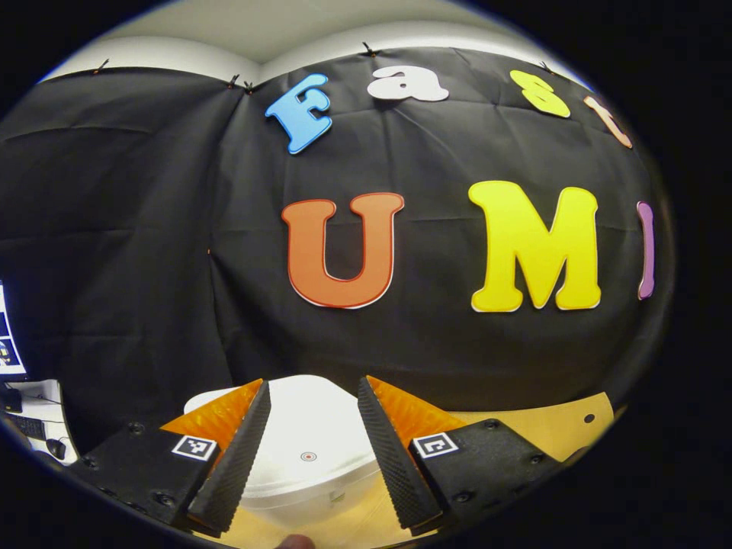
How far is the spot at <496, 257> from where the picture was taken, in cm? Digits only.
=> 43.0
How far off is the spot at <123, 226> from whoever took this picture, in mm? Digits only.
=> 399
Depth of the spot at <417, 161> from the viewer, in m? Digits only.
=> 0.483
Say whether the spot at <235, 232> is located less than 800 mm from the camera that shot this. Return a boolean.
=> True
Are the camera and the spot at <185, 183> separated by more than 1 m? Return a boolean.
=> False
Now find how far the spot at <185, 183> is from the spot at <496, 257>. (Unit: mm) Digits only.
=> 836
